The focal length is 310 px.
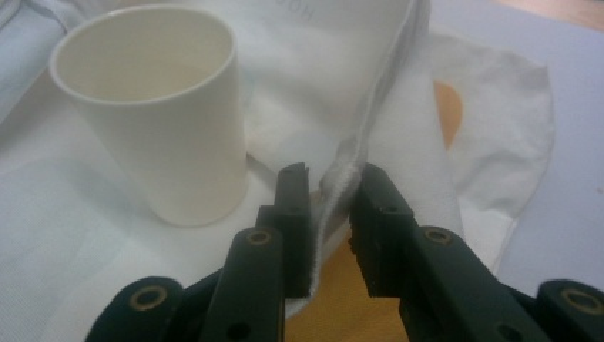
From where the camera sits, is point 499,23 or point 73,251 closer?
point 73,251

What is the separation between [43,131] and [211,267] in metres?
0.154

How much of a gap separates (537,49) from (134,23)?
1.087 ft

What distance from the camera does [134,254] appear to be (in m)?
0.182

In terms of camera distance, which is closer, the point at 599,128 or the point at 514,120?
the point at 514,120

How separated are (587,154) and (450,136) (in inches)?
4.74

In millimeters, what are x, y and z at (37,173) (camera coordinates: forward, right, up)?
(201, -173, -2)

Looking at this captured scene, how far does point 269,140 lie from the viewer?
19.7 centimetres

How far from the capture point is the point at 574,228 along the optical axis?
198 millimetres

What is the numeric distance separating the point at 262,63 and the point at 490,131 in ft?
0.512

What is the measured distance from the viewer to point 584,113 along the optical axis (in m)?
0.244

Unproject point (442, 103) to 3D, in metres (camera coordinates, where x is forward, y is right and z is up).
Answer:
(0.204, 0.093, 0.045)

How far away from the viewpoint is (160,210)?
0.174 metres

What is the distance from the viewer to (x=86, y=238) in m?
0.185

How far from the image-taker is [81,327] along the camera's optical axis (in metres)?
0.161

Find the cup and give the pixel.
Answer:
[157,107]

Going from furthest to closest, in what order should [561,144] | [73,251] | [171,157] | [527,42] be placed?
[527,42]
[561,144]
[73,251]
[171,157]

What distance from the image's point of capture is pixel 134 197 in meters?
0.199
